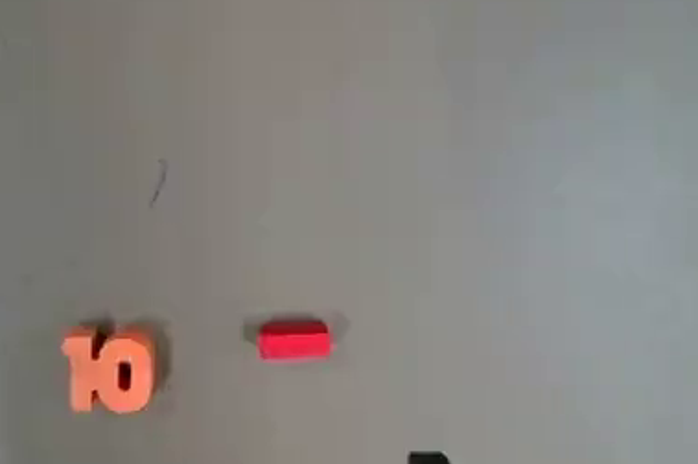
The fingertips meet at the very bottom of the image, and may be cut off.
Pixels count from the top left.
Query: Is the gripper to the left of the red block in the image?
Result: Yep
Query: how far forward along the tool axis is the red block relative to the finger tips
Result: About 16.2 cm
